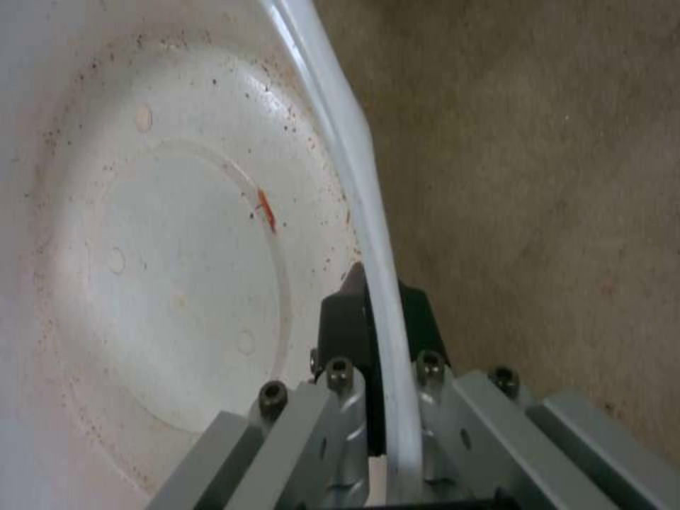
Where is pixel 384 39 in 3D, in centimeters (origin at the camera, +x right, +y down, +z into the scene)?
(8.4, -30.5, 64.9)

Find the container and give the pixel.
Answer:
(142, 282)

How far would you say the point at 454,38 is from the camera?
2.037 ft

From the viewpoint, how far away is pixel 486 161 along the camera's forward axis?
0.630 metres

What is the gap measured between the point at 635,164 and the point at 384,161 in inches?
16.60

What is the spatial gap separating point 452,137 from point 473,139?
37mm

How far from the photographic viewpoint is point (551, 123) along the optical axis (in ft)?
1.970

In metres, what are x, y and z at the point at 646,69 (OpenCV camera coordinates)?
(0.496, -0.227, 0.558)

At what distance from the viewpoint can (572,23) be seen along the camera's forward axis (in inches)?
22.58

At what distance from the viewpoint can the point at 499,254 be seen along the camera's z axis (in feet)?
2.104

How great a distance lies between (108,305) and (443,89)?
0.602m

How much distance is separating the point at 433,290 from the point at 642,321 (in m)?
0.355

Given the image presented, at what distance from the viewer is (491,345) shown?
0.659 meters

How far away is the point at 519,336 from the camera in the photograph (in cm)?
64.7

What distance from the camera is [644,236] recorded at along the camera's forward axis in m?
0.590
